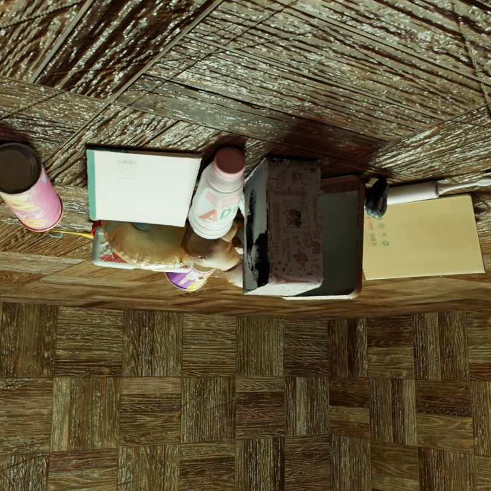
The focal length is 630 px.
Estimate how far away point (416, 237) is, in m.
1.07
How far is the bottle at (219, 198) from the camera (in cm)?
87.3
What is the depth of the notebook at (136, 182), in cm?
89.7
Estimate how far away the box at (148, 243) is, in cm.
121.9
